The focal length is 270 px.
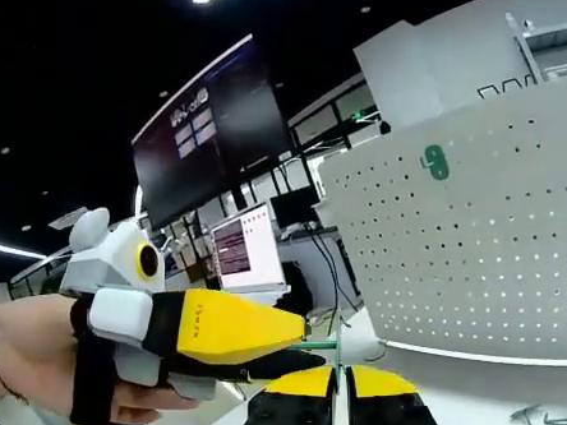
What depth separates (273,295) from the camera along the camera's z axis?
0.700 m

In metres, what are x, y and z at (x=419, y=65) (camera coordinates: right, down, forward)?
(1.348, -1.632, 2.321)

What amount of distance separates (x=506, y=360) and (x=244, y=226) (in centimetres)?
73.4

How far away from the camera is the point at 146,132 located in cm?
83.6

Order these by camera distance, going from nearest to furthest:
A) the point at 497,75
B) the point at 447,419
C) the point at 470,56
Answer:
1. the point at 447,419
2. the point at 497,75
3. the point at 470,56

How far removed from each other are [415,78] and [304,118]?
8.208 feet

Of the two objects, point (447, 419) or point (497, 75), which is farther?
point (497, 75)

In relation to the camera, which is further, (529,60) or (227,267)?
(529,60)

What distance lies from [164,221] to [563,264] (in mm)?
1005

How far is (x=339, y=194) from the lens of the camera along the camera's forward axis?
17.74 inches

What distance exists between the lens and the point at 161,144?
799 millimetres

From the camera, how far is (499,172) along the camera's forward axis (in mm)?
227

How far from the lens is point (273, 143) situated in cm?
59.6

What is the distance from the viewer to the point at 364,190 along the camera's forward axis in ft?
1.319

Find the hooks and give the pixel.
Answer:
(547, 420)

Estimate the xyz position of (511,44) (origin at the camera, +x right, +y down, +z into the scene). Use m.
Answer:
(2.003, -1.740, 1.496)

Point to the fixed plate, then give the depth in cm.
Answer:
(434,160), 29.3 cm

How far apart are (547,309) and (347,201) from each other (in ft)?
1.149

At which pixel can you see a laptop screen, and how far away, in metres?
(249,245), 0.800 metres

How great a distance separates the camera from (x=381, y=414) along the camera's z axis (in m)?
0.058

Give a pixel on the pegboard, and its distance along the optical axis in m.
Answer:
(552, 218), 0.183 m
